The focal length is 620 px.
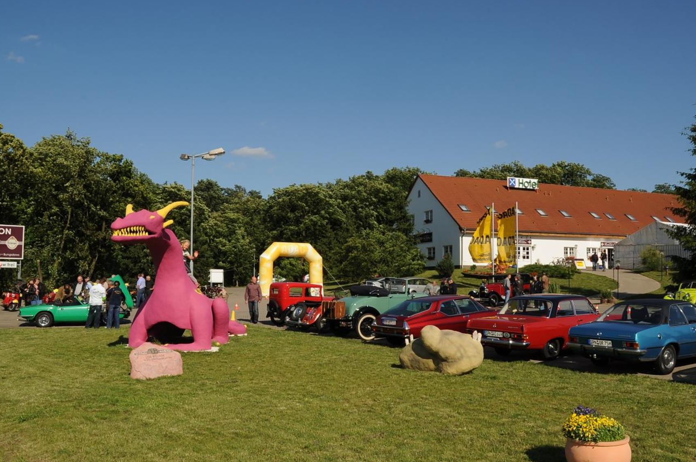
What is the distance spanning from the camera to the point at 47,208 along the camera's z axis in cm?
4706

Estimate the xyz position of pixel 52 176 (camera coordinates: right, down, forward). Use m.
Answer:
(-21.69, -4.01, 46.32)

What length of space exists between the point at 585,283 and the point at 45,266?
3836 cm

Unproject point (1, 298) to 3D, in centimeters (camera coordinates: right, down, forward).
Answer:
(-2490, 484, 4545)

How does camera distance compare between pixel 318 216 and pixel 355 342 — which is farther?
pixel 318 216

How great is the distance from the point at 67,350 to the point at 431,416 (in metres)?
10.9

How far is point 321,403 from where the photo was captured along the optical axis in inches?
383

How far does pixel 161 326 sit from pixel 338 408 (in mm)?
7830

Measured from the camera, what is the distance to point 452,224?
51.3 metres

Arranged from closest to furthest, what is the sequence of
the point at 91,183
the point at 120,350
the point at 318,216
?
the point at 120,350 < the point at 91,183 < the point at 318,216

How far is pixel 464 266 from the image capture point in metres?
49.1

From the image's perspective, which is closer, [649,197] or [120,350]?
[120,350]

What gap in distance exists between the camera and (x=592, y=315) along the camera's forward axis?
15.7 meters

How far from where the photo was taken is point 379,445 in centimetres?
744

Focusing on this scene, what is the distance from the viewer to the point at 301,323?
21.5 m

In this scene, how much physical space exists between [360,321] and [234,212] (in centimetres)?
5259

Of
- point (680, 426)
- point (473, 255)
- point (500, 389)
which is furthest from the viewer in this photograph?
point (473, 255)

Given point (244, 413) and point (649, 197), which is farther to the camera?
point (649, 197)

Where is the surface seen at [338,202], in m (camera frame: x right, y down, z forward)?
(-0.92, -2.94, 63.24)

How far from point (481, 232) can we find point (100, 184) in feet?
94.5

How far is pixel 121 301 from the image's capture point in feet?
74.8

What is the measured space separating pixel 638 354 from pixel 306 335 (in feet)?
36.2

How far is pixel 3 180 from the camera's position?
4379 centimetres
